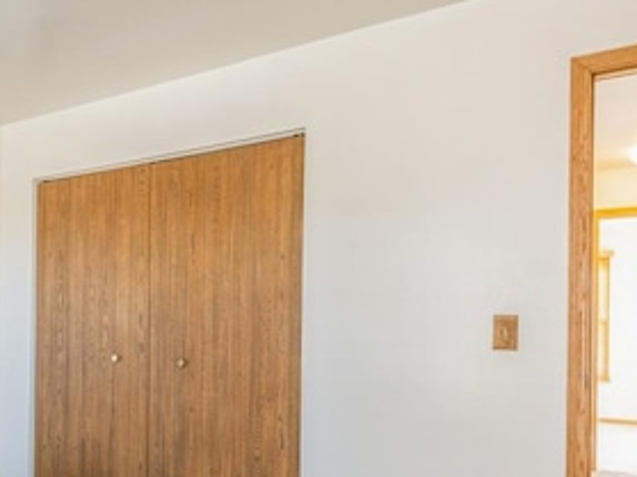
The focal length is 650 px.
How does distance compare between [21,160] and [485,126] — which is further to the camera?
[21,160]

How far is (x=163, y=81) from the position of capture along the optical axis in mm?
3587

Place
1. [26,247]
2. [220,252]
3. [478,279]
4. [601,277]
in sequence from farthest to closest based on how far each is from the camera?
[601,277]
[26,247]
[220,252]
[478,279]

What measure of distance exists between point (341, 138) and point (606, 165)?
11.5 feet

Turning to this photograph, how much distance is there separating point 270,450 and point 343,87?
170 centimetres

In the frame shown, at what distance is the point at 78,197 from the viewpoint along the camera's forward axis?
149 inches

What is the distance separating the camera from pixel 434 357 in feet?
9.17

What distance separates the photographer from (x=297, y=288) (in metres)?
3.09

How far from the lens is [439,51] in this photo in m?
3.00

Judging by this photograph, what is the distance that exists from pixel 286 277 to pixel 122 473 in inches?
58.2

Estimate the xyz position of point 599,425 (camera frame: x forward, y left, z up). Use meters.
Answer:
(8.73, -3.38, -2.39)

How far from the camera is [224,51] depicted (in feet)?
10.8

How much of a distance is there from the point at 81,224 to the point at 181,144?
82 cm

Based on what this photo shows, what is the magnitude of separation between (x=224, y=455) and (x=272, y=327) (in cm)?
70

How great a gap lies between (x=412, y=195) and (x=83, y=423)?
2211 millimetres

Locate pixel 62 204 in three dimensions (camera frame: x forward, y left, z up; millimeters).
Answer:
(3833, 1563, 220)

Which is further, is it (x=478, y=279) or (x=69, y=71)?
(x=69, y=71)

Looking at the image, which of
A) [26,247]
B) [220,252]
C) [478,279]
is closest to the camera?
[478,279]

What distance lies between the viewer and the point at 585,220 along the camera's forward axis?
8.75 ft

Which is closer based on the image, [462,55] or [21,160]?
[462,55]

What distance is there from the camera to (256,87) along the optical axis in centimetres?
336

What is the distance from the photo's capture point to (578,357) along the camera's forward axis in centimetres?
261

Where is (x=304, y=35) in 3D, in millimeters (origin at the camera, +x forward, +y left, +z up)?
(3184, 100, 884)
